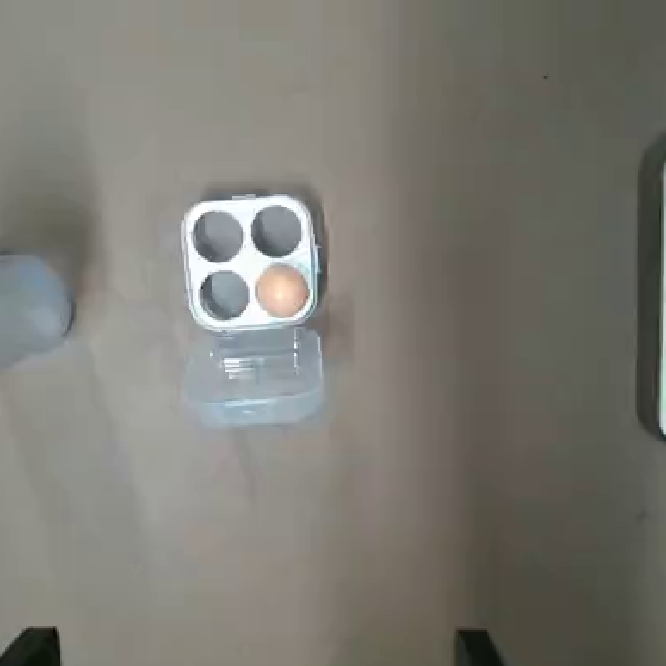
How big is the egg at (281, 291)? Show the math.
True size ≈ 4.2 cm
Edges: (264, 309), (301, 272)
Apparent size = √((301 − 264)² + (309 − 272)²) = 52 px
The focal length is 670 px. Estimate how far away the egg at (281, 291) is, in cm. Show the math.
Distance = focal length × true size ÷ apparent size = 670 × 4.2 ÷ 52 = 54.1 cm
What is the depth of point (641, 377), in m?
0.59
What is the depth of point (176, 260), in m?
0.56
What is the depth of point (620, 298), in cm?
56.8
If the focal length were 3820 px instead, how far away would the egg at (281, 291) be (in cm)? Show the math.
Distance = focal length × true size ÷ apparent size = 3820 × 4.2 ÷ 52 = 308.5 cm
